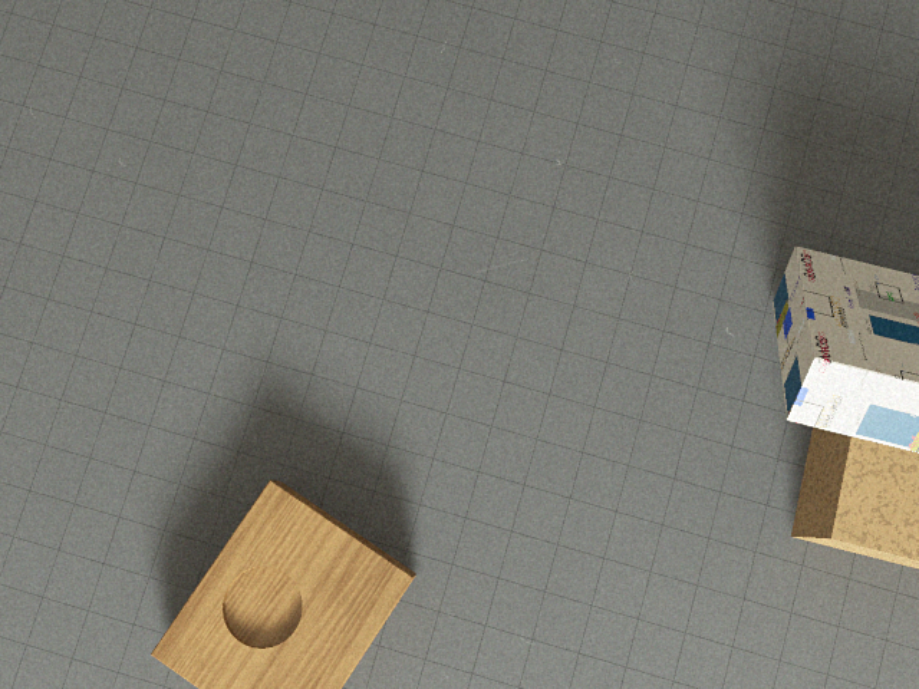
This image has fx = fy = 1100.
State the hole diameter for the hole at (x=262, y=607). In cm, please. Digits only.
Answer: 3
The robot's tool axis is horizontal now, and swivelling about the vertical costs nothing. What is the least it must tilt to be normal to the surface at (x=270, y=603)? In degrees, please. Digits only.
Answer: 90
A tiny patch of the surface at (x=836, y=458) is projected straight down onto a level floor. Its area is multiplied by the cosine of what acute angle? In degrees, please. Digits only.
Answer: 90
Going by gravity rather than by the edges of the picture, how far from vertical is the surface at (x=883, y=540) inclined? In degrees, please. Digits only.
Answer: 90
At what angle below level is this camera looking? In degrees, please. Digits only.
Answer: 81
